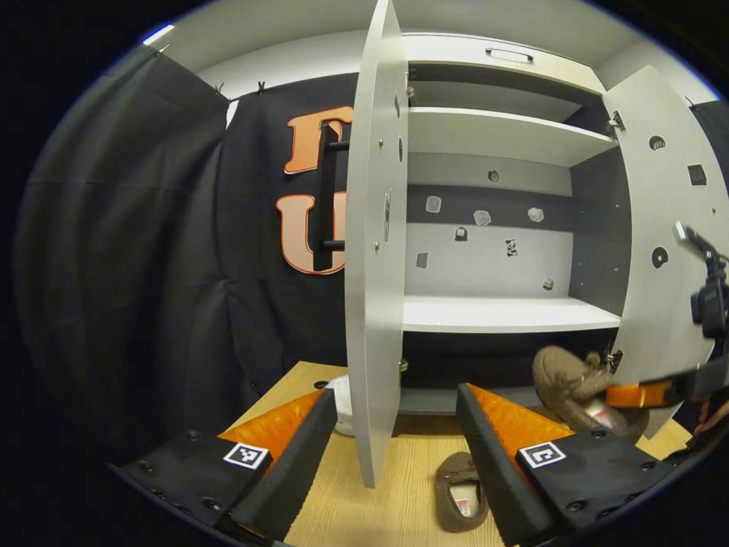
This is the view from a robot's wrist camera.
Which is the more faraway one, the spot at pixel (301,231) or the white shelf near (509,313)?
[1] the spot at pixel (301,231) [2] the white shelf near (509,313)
1
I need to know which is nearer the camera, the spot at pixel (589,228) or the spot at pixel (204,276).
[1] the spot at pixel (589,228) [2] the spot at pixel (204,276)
1
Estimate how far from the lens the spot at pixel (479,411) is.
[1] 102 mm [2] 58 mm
1
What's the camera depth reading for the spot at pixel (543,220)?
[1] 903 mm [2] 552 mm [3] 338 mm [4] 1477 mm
2
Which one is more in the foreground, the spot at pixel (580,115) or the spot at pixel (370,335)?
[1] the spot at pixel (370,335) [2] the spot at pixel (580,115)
1
